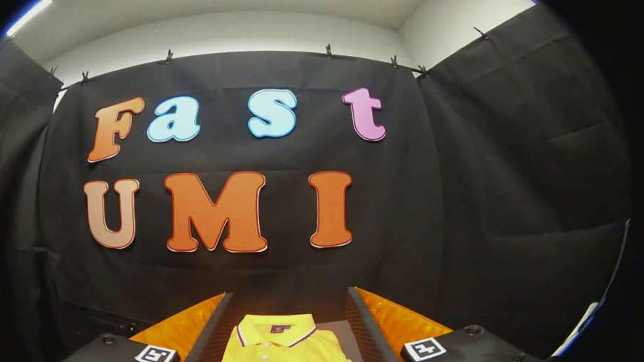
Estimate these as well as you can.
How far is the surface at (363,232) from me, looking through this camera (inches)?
It's about 37.8 inches away.
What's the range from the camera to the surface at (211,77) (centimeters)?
Around 102.6 centimeters.
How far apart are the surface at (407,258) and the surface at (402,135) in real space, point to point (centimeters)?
roughly 69.1 centimeters
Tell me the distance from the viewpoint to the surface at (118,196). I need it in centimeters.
72.4 centimeters or so.
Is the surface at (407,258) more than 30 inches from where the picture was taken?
Yep.
